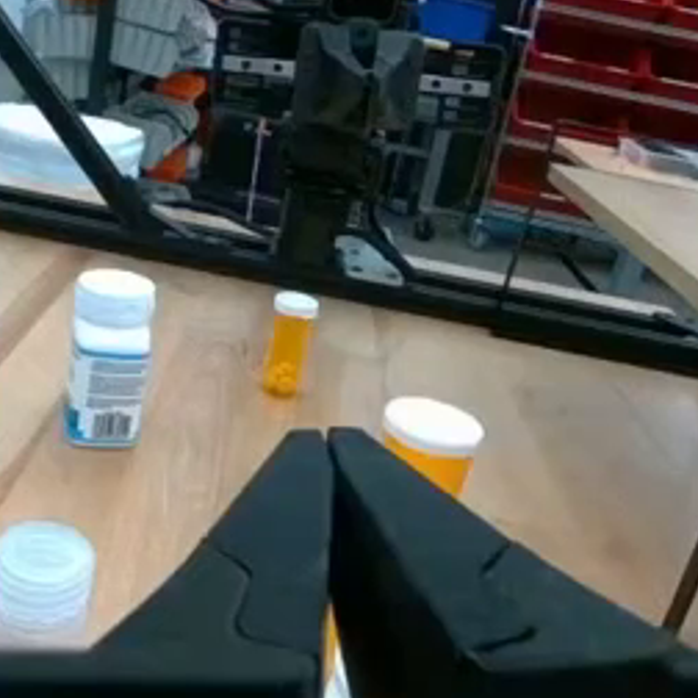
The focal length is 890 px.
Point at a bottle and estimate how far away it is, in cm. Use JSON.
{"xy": [114, 294], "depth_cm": 43.6}
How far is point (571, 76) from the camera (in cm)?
419.6
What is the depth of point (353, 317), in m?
0.717
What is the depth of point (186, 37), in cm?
269.5
